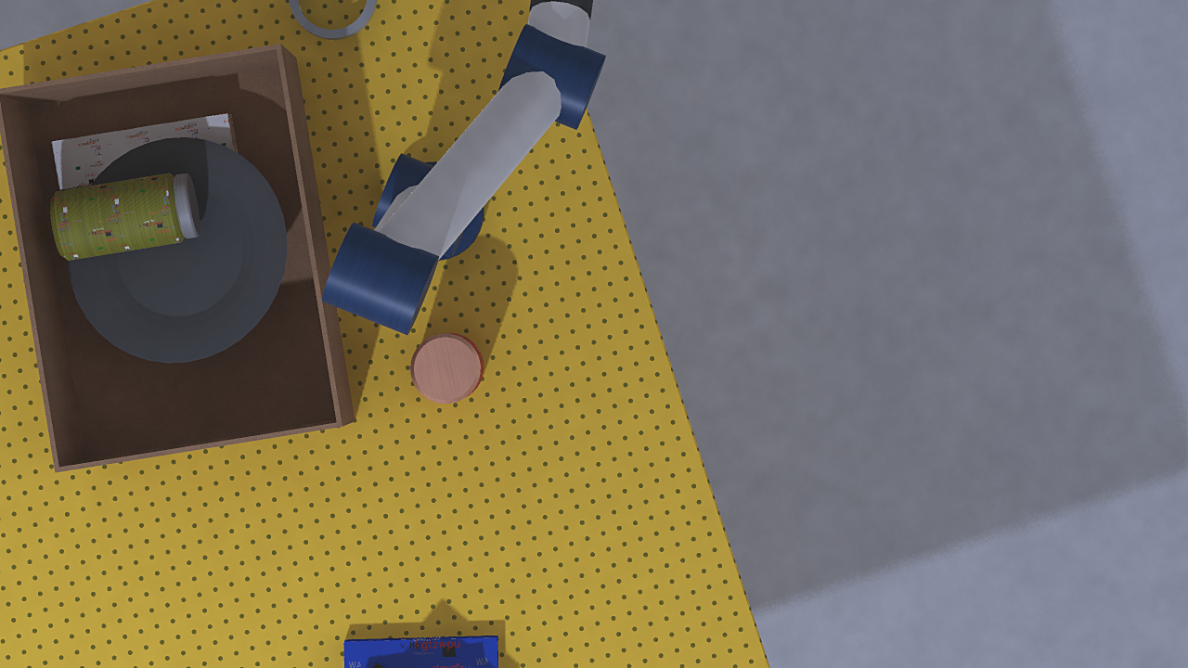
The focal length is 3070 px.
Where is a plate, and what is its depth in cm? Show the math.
Position in the image: (192, 275)
Edge pixels: (147, 359), (213, 143)
Size in the image = √((213 - 147)² + (359 - 143)²) = 226 px
Actual size ≈ 24.0 cm
Distance from the camera = focal length × actual size / size in the image = 3070 × 24.0 / 226 = 326.0 cm
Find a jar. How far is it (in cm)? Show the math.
Position in the image: (124, 215)
Edge pixels: (52, 227), (196, 204)
Size in the image = √((196 - 52)² + (227 - 204)²) = 146 px
Actual size ≈ 15.3 cm
Distance from the camera = focal length × actual size / size in the image = 3070 × 15.3 / 146 = 321.7 cm
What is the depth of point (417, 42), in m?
3.336
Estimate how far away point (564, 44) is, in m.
3.096
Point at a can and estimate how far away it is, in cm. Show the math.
Position in the image: (446, 367)
Edge pixels: (410, 368), (483, 368)
Size in the image = 483 - 410 = 73 px
Actual size ≈ 7.6 cm
Distance from the camera = focal length × actual size / size in the image = 3070 × 7.6 / 73 = 319.6 cm
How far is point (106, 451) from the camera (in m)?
3.335
